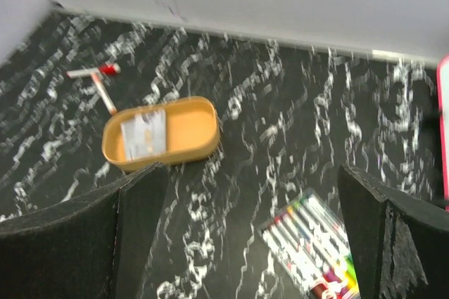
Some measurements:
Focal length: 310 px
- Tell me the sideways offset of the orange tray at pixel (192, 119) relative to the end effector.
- 12.2 cm left
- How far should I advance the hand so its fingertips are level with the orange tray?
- ~29.1 cm
